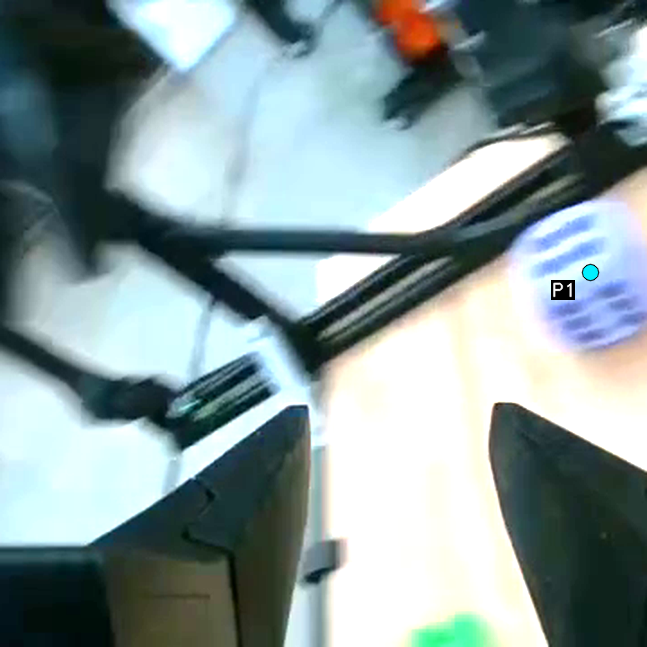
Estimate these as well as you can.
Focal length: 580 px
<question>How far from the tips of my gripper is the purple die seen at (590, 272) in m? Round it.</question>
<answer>0.33</answer>
